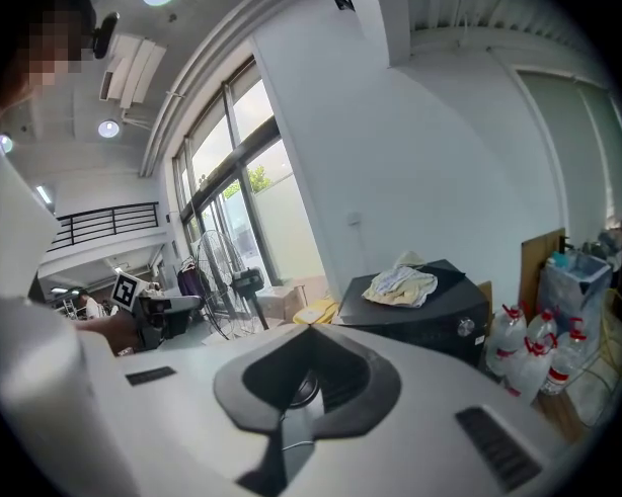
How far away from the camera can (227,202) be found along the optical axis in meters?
2.282

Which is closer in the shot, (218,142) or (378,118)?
(378,118)

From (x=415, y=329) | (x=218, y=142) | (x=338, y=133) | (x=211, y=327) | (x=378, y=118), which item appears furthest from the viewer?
(x=211, y=327)

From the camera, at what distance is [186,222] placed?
304.5 cm

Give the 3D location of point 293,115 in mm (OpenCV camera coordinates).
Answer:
(-167, -1260, 1178)

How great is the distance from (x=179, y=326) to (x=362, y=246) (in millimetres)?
1180

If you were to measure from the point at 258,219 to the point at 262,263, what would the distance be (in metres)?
0.636

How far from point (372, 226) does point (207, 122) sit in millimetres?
3724

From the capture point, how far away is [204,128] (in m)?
2.310

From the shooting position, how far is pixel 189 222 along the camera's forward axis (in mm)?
3012

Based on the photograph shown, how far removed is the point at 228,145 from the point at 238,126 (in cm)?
34.8

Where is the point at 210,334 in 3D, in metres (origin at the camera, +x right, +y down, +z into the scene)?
(-1.877, 1.603, 2.315)

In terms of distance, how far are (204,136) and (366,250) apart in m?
3.710

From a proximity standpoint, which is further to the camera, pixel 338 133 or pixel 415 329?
pixel 338 133

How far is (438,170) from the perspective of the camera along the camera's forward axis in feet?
2.657

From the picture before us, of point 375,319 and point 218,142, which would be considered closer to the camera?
point 375,319

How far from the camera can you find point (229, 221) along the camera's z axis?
2.335m

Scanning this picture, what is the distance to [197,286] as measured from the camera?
2504mm

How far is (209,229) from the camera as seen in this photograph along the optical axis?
2638 millimetres

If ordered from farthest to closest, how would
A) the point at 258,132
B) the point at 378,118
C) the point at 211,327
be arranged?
the point at 211,327 → the point at 258,132 → the point at 378,118

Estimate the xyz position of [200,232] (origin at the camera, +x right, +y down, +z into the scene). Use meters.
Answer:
(-2.272, -0.336, 2.723)

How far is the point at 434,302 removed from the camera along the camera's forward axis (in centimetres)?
45.6

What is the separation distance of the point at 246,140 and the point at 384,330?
2.433m
